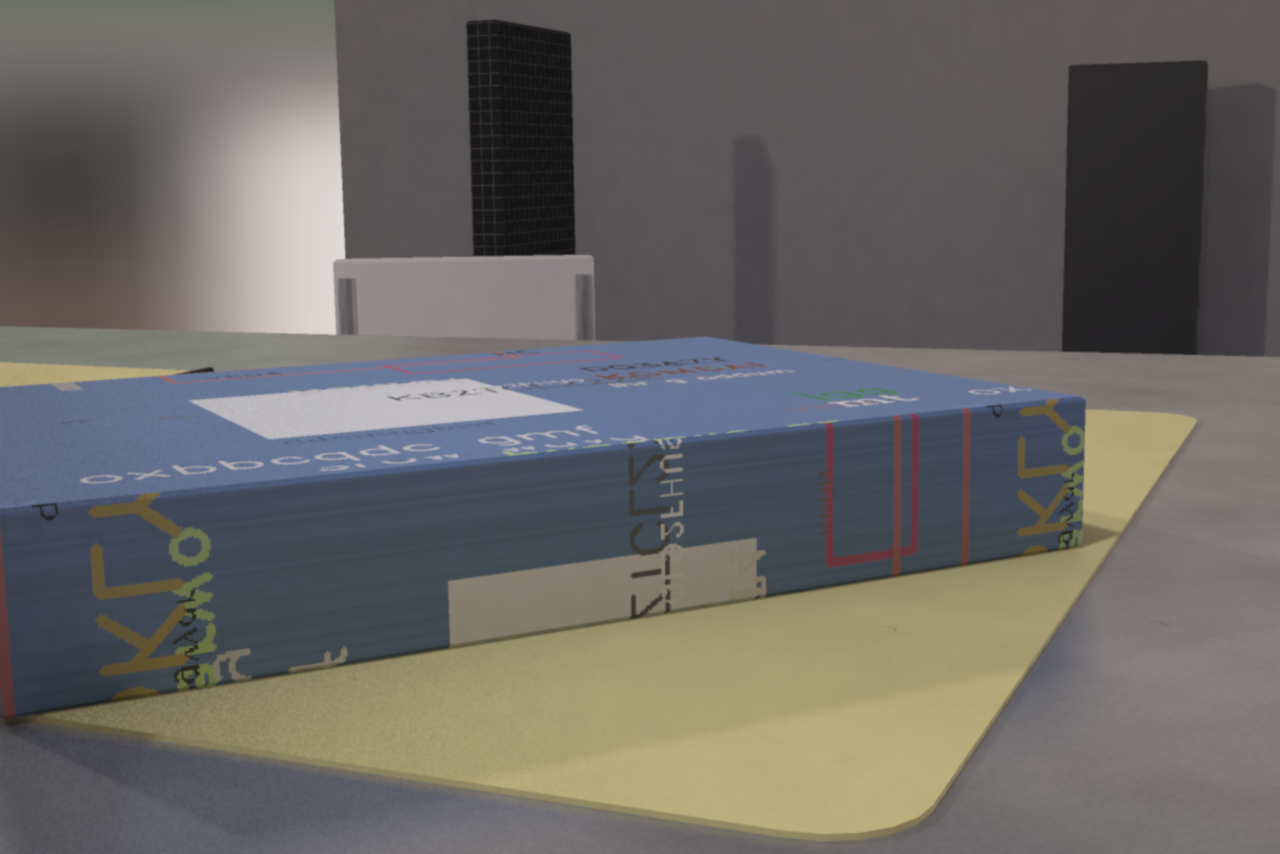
(1) What depth does the camera see the spot at pixel x=1274, y=337 at (centimeters)? No need to be exact. Leave out the unit.
Solution: 377
(2) What depth would a depth sensor at the camera report for the spot at pixel x=408, y=205 (centimeters)? No need to be exact. Leave out the unit.
Solution: 585
(3) Depth reading at the spot at pixel x=834, y=467 (centimeters)? No need to be exact. Leave out the unit.
Solution: 31
(4) Estimate the distance between the camera and the spot at pixel x=322, y=817. Use centimeters. No need to be exact. Leave out the unit.
Solution: 21
(5) For this photo, is the spot at pixel x=1184, y=558 or the spot at pixel x=209, y=564 closer to the camera?
Solution: spot at pixel x=209, y=564
(6) The spot at pixel x=334, y=381: less than 100 cm from camera?
Solution: Yes
(7) What's the 3D distance the spot at pixel x=209, y=564 to the spot at pixel x=334, y=381 (centimeters)? No need to be exact. Leave out the unit.
Solution: 13
